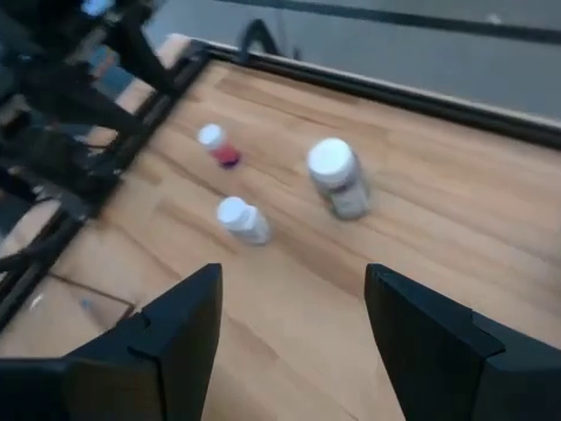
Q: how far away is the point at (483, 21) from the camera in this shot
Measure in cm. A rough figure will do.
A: 183 cm
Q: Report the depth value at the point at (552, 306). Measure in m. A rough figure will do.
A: 0.40 m
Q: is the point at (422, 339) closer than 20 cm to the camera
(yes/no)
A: yes
